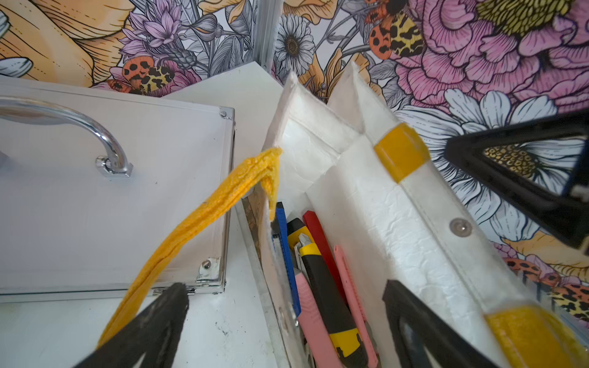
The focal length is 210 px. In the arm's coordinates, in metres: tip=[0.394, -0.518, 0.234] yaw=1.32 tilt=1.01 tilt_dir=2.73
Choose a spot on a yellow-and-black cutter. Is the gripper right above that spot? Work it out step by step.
Yellow-and-black cutter: at (348, 330)
Going straight down, the gripper lands at: (249, 302)
Offset right in the image ≈ 0.119 m
Offset up in the image ≈ -0.029 m
Image right, in the arm's axes = (cos(yaw), sin(yaw)) = (cos(1.32), sin(1.32)) = (0.248, 0.969)
Image up, in the arm's axes = (-sin(yaw), cos(yaw)) = (-0.969, 0.248)
Move = offset right × image right + offset up × image up = 0.119 × (0.248, 0.969) + (-0.029) × (-0.969, 0.248) = (0.058, 0.108) m
Goal = tip + move = (0.394, -0.518) + (0.058, 0.108) = (0.452, -0.410) m
Length of the move = √(0.058² + 0.108²) = 0.123 m
Lined up (within 0.02 m)? 0.123 ≥ 0.02, so no
